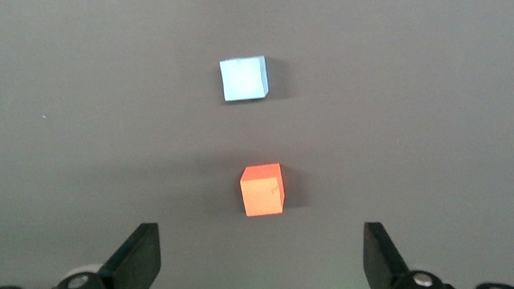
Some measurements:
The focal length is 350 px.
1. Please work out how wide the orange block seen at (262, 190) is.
0.069 m
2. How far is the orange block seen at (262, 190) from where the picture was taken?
0.559 m
